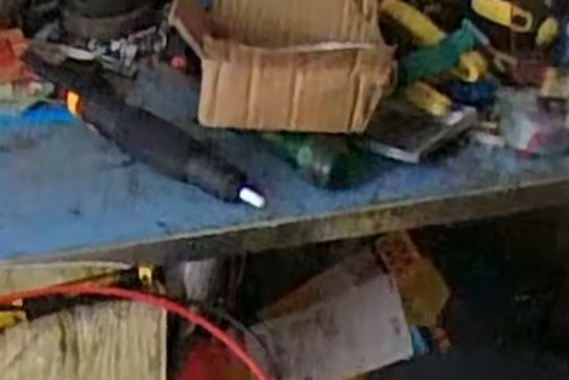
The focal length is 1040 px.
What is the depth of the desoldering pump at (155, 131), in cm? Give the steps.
Edges: (29, 51), (257, 210)
Actual size ≈ 17.4 cm
Apparent size = √((257 - 29)² + (210 - 51)²) = 278 px
Distance = focal length × actual size / apparent size = 1040 × 17.4 / 278 = 65.1 cm
